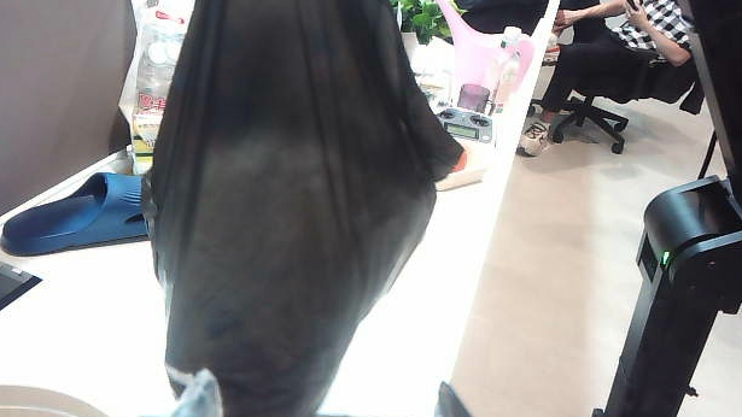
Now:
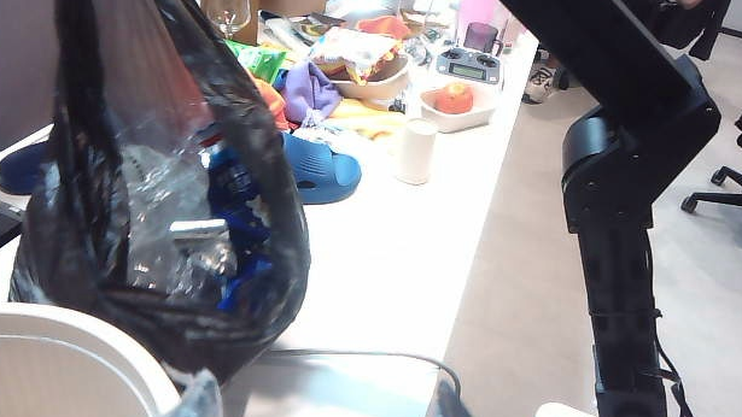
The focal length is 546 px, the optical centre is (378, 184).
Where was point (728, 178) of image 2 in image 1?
hidden
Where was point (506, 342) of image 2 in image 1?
[505, 401]
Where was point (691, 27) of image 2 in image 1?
[681, 82]
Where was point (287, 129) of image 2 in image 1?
hidden
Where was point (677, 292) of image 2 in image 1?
hidden
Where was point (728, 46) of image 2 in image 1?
hidden
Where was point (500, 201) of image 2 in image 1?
[497, 254]
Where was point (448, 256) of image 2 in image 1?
[442, 315]
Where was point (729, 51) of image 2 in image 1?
hidden
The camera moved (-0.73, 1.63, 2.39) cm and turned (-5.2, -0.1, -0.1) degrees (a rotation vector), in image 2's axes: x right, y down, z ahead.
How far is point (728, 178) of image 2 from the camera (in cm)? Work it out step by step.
Match in image 1: hidden, so can't triangulate
Depth: about 276.4 cm
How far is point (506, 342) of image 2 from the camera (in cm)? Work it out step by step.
Match in image 1: (505, 401)
Lens distortion: small
With the camera's turn undone = (505, 401) rotated by (5.2, 0.1, 0.1) degrees = (502, 346)
Parallax in x = 502 - 506 = -4 px, too small to triangulate
Depth: about 172.9 cm
